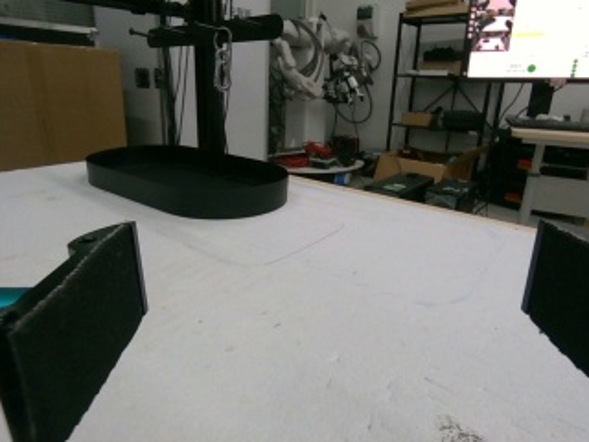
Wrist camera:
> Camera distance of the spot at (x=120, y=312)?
about 3.3 inches
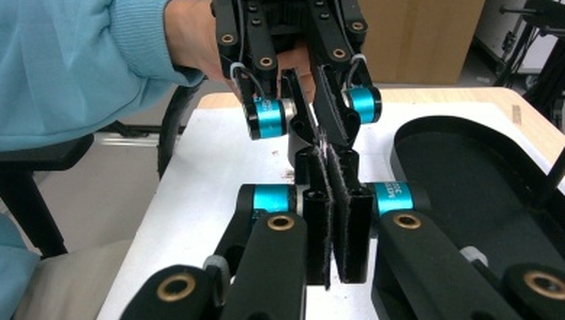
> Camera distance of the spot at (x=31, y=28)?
about 9.9 inches
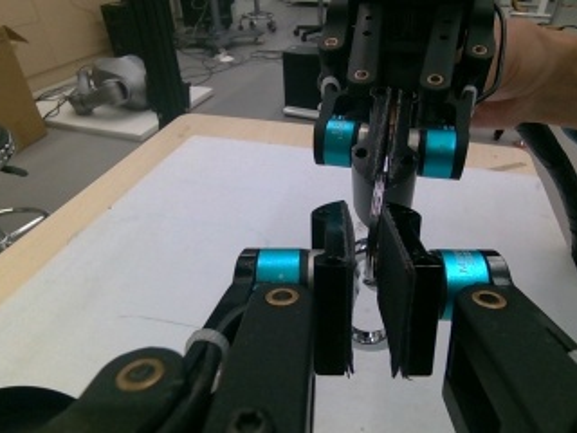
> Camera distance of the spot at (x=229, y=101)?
about 96.5 inches
